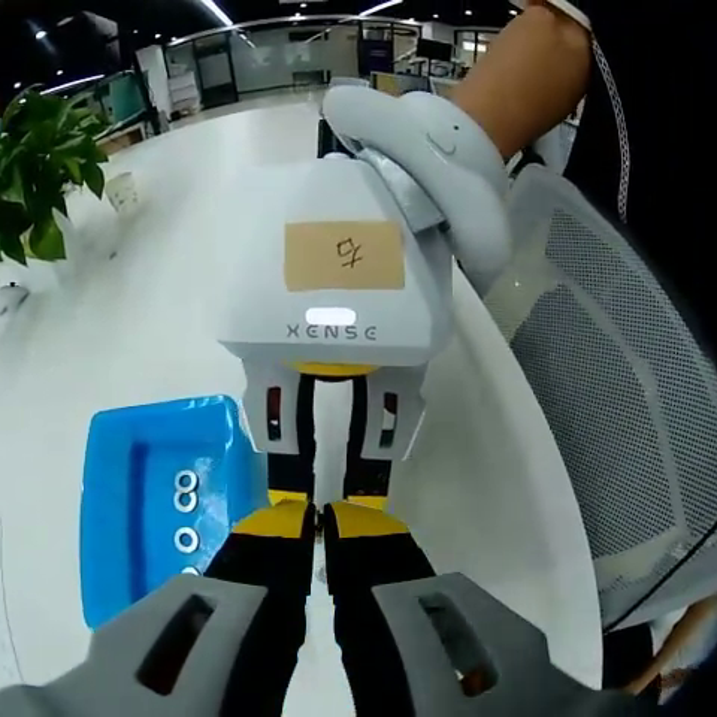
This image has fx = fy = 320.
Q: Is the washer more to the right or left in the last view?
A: Left
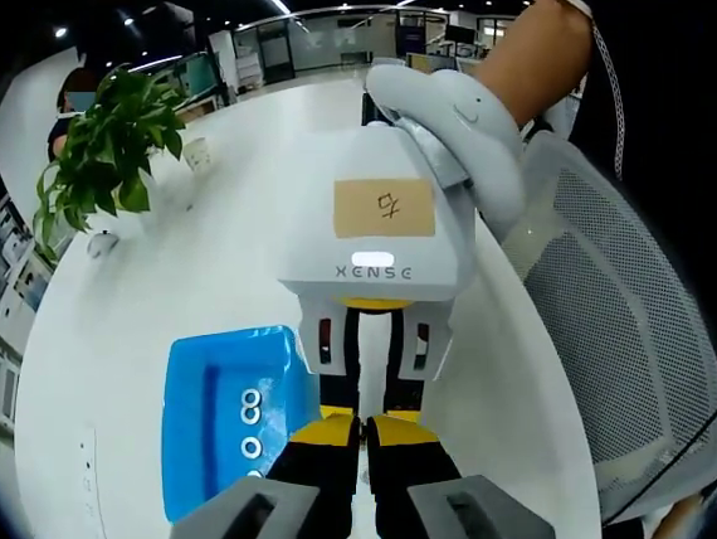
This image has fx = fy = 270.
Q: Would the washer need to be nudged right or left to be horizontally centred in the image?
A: Right
